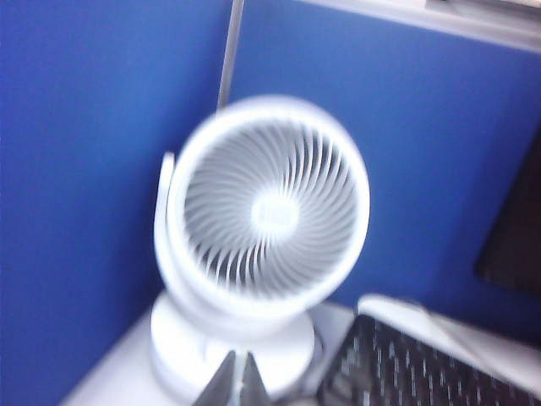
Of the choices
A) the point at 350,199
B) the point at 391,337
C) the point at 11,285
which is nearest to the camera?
the point at 11,285

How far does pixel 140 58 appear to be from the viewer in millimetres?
351

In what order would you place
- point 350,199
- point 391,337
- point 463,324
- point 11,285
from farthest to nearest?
point 463,324
point 391,337
point 350,199
point 11,285

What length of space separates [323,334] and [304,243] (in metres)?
0.24

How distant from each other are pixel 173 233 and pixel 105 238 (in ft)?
0.33

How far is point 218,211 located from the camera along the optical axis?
38.1cm

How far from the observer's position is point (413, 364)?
1.412 ft

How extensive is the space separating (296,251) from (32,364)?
26.0 centimetres

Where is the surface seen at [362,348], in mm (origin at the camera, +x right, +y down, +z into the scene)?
(97, 165, 440)

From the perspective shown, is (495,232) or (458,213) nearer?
(495,232)

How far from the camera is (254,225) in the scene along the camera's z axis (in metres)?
0.40

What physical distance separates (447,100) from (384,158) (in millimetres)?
109

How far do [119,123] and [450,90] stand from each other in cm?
40.4

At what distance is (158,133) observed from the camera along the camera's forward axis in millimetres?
426

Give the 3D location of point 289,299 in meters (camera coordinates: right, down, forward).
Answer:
(0.012, 0.095, 0.381)

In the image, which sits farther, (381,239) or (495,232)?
(381,239)

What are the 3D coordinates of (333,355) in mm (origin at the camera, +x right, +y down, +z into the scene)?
(62, 169, 428)

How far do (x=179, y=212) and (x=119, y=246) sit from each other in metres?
0.13

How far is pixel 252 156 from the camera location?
37.2 cm

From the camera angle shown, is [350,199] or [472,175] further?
[472,175]

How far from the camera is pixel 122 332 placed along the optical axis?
0.49 meters

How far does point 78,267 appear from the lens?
0.36m

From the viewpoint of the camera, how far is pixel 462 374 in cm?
42.8
